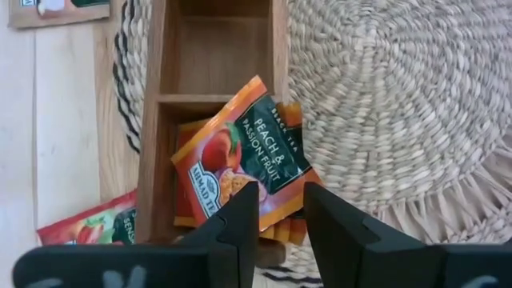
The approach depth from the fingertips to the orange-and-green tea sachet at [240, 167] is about 0.7 inches.
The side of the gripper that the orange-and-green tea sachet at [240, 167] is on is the left.
